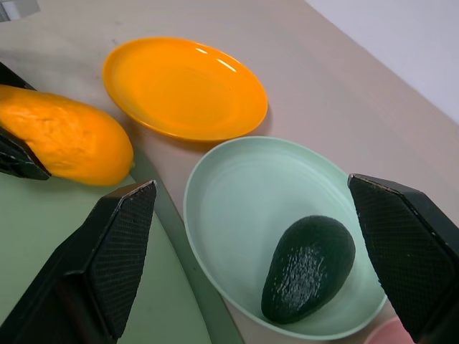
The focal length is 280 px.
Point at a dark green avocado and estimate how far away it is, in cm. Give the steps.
Position in the image: (310, 267)
Edges: (271, 258), (342, 284)
Apparent size = sqrt((342 - 271)^2 + (284 - 258)^2) = 76 px
Real size ≈ 5.4 cm
Depth = focal length * real size / apparent size = 280 * 5.4 / 76 = 19.9 cm
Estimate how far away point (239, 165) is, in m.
0.285
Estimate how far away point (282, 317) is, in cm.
19.0
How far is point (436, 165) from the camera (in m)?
0.413
